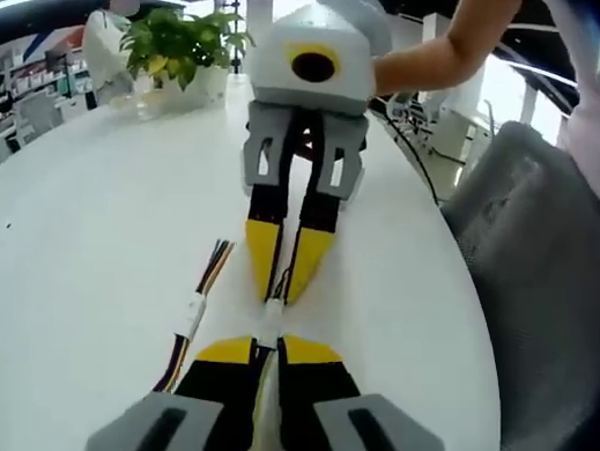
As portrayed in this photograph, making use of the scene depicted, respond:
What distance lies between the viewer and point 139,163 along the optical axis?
1.033ft

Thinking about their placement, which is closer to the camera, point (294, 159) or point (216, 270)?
point (216, 270)

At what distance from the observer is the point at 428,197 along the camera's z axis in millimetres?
328

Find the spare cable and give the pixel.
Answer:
[192, 312]

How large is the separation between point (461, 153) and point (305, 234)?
392.5cm

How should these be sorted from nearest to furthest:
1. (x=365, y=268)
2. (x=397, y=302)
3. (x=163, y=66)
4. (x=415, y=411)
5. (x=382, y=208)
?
(x=415, y=411), (x=397, y=302), (x=365, y=268), (x=382, y=208), (x=163, y=66)

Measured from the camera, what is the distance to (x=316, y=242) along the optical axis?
0.16 meters

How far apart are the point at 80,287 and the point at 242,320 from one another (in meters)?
0.15

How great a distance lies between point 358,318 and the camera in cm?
16.7

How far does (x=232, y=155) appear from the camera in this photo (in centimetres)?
35.5

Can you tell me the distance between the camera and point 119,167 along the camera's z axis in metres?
0.30

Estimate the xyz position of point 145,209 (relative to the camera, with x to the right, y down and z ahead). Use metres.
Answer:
(-0.169, -0.017, 0.230)

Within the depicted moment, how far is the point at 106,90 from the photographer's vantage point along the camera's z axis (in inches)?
34.68

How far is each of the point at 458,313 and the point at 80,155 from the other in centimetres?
65.6

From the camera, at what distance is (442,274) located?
209 millimetres

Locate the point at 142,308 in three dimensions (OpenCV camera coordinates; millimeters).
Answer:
(-113, 62, 144)

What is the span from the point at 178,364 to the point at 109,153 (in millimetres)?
431
